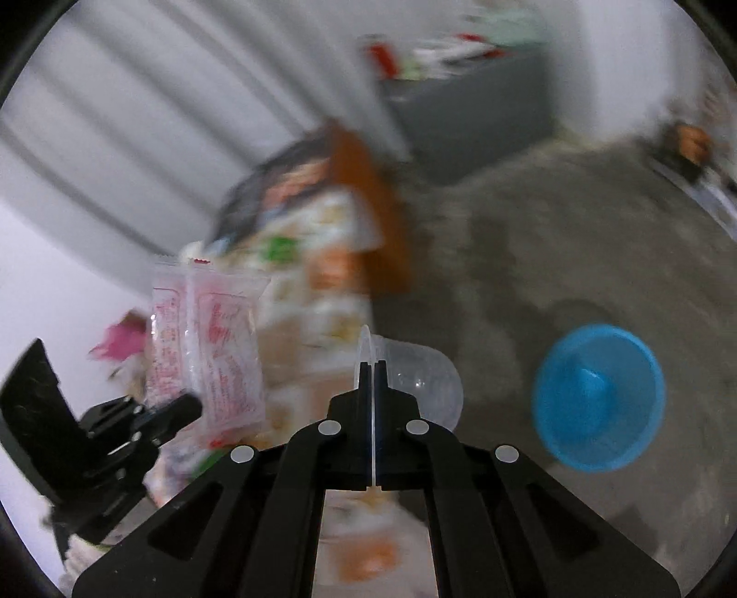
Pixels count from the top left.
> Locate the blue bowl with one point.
(599, 398)
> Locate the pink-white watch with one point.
This image doesn't seem to have a pink-white watch in it.
